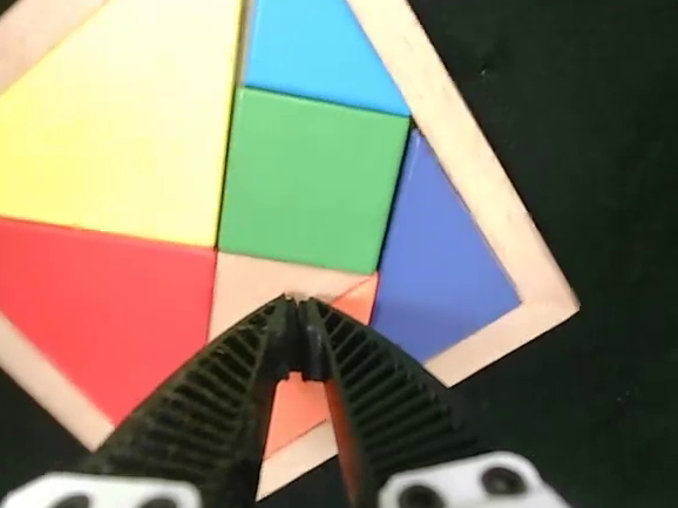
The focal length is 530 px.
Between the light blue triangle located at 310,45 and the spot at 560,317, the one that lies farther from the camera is the spot at 560,317.
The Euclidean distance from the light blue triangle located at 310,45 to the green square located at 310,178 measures 0.027 meters.
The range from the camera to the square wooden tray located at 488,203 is 0.118 meters.
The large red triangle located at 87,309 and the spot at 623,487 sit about 0.154 meters from each other.
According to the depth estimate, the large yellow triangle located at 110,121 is 0.111 meters from the camera.
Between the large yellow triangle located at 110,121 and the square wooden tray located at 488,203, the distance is 0.083 meters.
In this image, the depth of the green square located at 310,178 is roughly 0.115 meters.
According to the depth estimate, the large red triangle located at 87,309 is 0.126 meters from the camera.
